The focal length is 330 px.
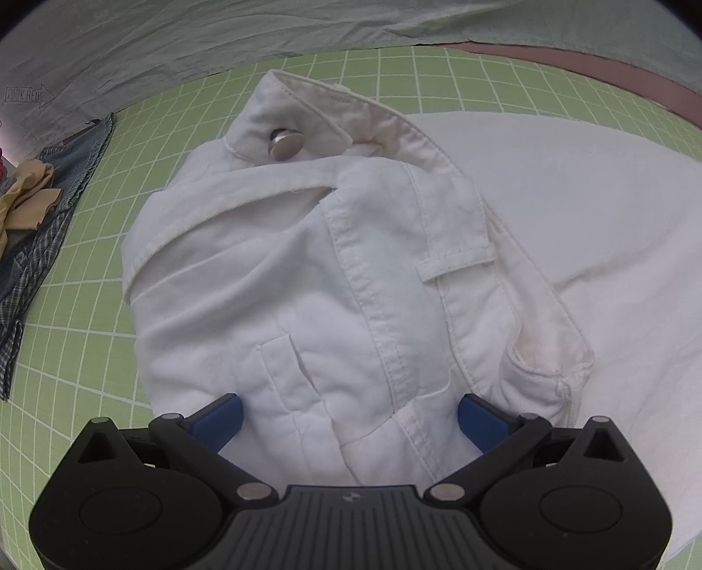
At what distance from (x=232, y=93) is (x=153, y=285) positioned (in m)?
0.305

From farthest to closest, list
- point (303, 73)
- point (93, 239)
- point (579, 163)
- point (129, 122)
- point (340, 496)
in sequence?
1. point (129, 122)
2. point (303, 73)
3. point (93, 239)
4. point (579, 163)
5. point (340, 496)

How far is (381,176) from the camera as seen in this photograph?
0.424 feet

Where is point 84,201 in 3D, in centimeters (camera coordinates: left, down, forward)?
(33.0, -14.4, 28.6)

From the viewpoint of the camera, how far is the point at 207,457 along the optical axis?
7.1 cm

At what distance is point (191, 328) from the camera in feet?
0.438

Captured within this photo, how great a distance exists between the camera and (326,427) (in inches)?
4.73

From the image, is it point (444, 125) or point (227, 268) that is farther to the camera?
point (444, 125)

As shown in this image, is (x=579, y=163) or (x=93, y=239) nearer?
(x=579, y=163)

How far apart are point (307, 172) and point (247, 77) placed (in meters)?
0.321

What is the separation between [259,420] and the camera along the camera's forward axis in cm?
12.4

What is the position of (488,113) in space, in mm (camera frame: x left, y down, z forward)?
(-109, -163, 206)

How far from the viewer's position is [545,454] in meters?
0.078

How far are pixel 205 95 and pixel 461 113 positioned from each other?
0.314 m

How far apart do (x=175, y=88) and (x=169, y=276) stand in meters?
0.412

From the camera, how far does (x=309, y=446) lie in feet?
0.393

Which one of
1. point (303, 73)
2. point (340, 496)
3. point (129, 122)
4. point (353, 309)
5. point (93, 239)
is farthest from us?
point (129, 122)

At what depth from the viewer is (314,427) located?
0.121 meters

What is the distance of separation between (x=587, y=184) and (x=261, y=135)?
215 millimetres

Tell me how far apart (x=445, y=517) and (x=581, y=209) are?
211 mm

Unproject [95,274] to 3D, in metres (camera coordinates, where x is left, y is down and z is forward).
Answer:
(0.239, -0.041, 0.236)

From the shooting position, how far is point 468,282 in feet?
0.445
